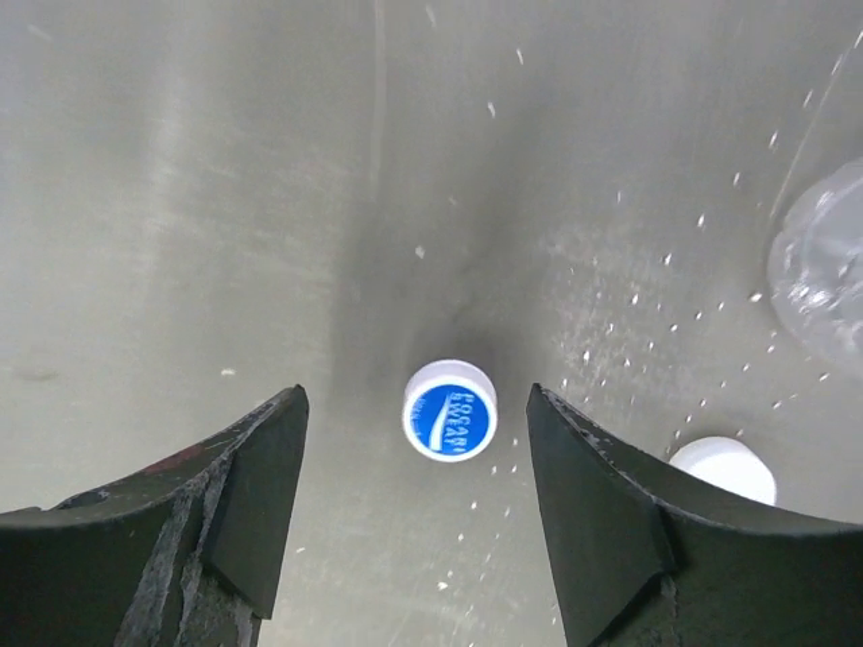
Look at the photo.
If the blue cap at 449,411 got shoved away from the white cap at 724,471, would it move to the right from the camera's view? no
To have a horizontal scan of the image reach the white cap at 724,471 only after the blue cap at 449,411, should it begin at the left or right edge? left
